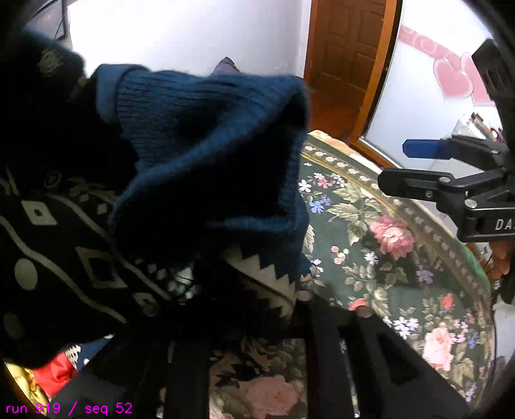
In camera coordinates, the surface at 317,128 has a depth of 122.9 cm.
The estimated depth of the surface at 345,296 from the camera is 13.1 cm.
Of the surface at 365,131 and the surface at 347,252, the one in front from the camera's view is the surface at 347,252.
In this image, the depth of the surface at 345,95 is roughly 148.3 cm.
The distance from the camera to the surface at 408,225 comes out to 17.0 cm.
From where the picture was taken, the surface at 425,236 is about 15.9 cm away.
